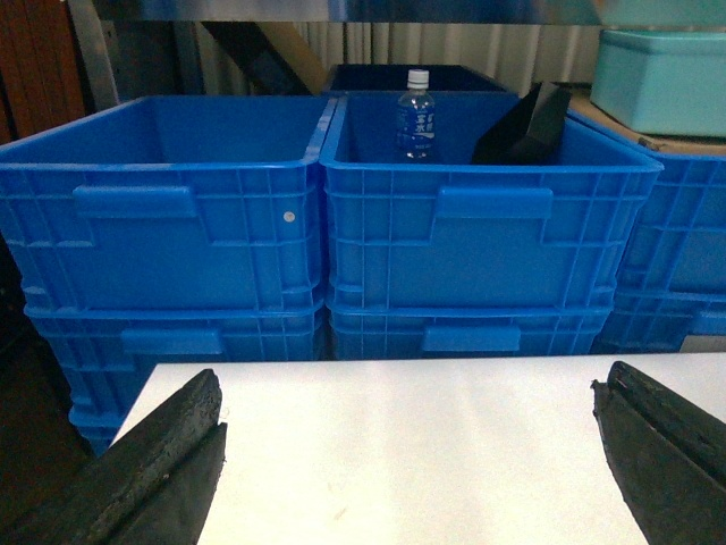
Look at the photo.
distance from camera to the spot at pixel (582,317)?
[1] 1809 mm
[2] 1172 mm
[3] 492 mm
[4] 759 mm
[3] 492 mm
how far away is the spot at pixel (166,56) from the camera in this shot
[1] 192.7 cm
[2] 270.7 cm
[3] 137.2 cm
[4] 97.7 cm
[4] 97.7 cm
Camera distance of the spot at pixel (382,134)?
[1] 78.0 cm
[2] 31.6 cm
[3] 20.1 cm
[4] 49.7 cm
[1] 78.0 cm
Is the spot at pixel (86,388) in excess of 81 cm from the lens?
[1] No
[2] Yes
[1] No
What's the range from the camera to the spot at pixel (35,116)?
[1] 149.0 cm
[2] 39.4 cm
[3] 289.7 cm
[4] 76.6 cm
[4] 76.6 cm
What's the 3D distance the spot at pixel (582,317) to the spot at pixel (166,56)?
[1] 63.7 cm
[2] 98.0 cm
[2] 98.0 cm
